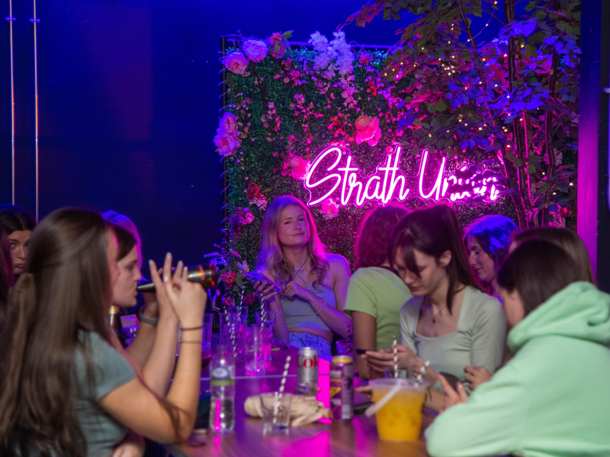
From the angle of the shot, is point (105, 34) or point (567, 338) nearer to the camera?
point (567, 338)

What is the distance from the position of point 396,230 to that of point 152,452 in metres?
1.71

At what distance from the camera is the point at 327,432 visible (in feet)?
7.24

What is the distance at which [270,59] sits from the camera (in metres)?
5.71

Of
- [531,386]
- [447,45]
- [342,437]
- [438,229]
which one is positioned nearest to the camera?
[531,386]

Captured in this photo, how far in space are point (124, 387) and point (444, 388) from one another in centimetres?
86

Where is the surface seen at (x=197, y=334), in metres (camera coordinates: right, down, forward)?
(-0.30, 0.29, 2.10)

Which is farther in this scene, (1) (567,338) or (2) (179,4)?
(2) (179,4)

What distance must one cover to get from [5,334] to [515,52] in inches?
166

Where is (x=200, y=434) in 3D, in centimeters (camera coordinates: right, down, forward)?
(-30, 59, 219)

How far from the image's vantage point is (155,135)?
578cm

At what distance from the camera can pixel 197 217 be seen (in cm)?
588

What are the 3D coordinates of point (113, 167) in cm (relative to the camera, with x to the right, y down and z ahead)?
(-144, -46, 570)

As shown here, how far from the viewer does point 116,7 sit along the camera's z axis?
18.6 ft

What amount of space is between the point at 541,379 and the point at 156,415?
971mm

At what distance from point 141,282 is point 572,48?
10.6ft

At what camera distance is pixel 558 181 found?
204 inches

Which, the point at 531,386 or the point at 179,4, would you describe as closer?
the point at 531,386

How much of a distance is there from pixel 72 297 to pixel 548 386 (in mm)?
1222

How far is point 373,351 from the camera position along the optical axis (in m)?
2.46

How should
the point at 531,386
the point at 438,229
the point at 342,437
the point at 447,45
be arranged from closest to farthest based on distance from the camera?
1. the point at 531,386
2. the point at 342,437
3. the point at 438,229
4. the point at 447,45

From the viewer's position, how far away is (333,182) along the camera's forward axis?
5.85 meters

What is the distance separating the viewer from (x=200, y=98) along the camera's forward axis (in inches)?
231
